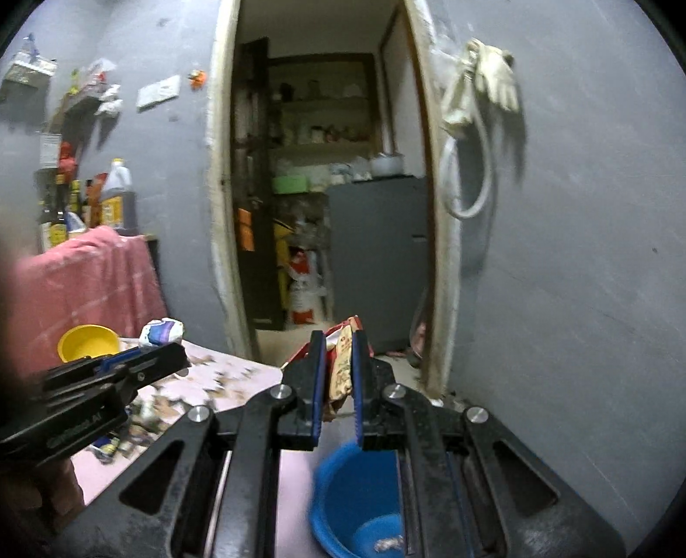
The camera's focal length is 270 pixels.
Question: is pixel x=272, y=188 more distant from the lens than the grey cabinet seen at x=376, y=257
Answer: Yes.

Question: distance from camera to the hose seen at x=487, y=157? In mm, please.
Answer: 610

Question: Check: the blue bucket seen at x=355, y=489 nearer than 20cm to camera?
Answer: No.

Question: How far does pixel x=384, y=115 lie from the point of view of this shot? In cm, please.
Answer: 170.1

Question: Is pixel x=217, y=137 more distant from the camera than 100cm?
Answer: No.

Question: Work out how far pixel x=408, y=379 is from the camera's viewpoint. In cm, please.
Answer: 111.7

